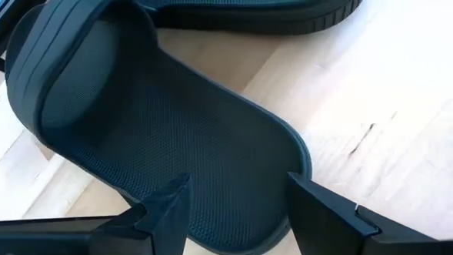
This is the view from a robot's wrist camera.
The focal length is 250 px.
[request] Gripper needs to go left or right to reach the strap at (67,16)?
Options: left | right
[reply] left
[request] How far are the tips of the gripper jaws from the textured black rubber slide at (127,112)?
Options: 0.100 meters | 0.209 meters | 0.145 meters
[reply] 0.100 meters
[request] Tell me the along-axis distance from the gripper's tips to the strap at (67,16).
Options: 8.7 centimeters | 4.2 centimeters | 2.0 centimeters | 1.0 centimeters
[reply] 4.2 centimeters
